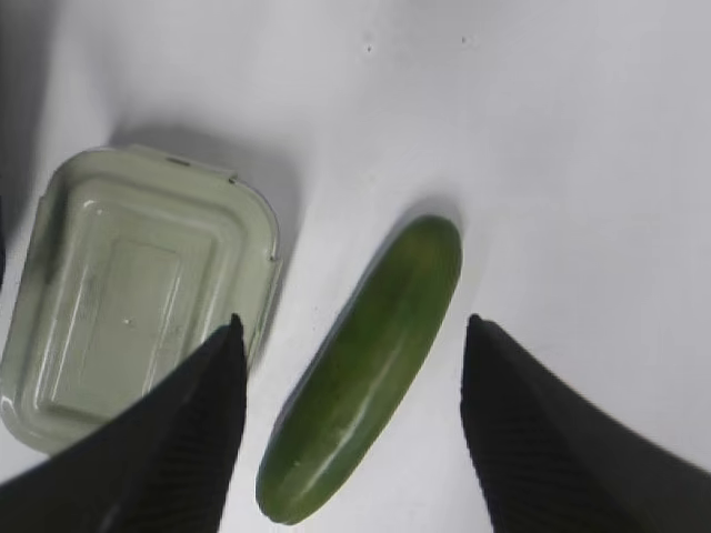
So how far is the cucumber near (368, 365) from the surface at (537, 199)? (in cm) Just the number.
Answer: 12.6
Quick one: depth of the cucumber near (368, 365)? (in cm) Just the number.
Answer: 26.3
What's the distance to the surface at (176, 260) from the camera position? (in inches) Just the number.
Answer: 9.4
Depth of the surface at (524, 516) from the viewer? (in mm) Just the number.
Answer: 85
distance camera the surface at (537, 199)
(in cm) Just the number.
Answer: 29.1
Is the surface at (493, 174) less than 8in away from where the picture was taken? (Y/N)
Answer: N.
